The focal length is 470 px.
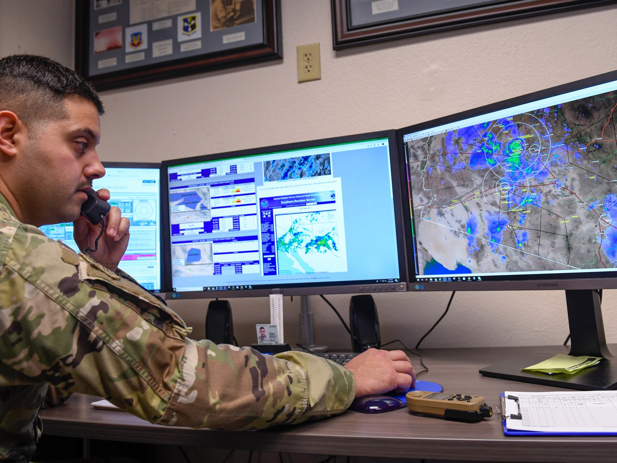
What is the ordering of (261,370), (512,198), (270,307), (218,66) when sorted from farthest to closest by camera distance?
(218,66) > (270,307) > (512,198) > (261,370)

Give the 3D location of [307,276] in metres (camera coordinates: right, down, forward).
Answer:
(0.00, 0.12, 1.21)

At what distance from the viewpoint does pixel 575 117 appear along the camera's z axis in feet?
2.87

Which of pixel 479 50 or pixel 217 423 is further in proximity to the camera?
pixel 479 50

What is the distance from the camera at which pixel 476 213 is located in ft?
3.30

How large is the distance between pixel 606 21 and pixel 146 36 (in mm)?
1473

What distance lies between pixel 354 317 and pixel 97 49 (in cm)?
141

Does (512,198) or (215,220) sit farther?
(215,220)

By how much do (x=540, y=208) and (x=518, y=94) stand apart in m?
0.56

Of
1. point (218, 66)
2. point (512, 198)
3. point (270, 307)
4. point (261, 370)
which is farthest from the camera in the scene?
point (218, 66)

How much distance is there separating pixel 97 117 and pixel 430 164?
2.32ft

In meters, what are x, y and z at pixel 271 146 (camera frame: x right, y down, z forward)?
(-0.10, -0.23, 1.25)

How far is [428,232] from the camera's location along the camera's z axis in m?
1.09

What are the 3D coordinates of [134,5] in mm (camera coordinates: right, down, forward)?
(-646, -838, 1730)

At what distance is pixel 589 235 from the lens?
0.86 m

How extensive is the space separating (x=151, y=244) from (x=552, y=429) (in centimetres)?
111

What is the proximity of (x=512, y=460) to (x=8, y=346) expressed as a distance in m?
0.58

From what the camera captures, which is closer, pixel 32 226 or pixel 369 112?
pixel 32 226

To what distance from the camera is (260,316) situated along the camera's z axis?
1.51 metres

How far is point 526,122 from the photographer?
0.93 metres

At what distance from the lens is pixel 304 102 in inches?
60.0

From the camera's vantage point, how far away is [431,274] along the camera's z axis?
1.08 m

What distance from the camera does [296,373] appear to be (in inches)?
26.0
